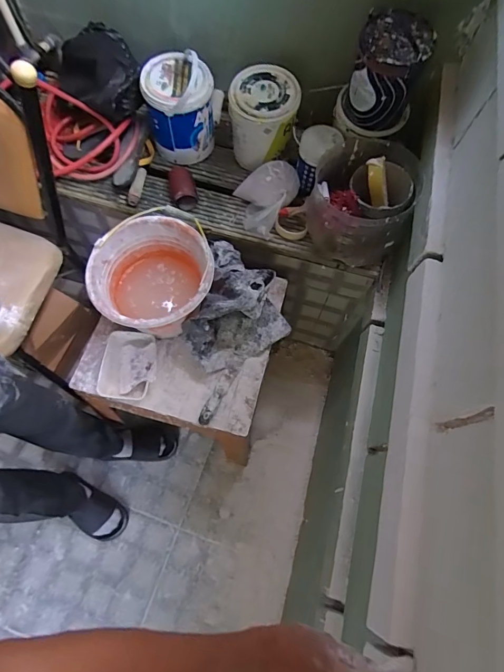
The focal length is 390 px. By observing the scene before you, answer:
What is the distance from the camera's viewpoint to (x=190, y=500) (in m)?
1.24

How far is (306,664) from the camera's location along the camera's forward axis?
1.331ft

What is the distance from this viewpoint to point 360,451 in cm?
82.1

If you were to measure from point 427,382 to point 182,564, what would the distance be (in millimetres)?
964

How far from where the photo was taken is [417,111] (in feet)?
3.28

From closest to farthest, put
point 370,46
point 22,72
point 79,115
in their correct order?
point 22,72 < point 370,46 < point 79,115

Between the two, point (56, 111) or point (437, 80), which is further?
point (56, 111)

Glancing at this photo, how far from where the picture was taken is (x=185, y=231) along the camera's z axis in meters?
0.90

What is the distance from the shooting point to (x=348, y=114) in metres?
0.90

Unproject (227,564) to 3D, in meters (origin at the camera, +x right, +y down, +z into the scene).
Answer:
(-0.075, 0.696, 1.177)

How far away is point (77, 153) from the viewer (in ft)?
3.46

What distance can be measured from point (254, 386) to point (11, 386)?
50.4 centimetres

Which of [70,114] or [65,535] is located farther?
[65,535]

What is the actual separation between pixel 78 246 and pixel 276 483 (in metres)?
1.00

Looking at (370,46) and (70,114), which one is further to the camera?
(70,114)

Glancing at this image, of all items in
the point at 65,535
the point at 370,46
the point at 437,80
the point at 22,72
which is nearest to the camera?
the point at 22,72

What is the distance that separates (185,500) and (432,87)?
1.34 meters

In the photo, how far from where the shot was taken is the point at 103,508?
1.17m

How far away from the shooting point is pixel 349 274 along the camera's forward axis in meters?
1.01

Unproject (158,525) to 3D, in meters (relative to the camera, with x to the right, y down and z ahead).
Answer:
(-0.292, 0.593, 1.210)

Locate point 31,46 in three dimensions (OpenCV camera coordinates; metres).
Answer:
(-0.602, -0.791, 1.055)

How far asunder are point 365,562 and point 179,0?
1.43 metres

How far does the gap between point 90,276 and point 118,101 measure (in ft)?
1.54
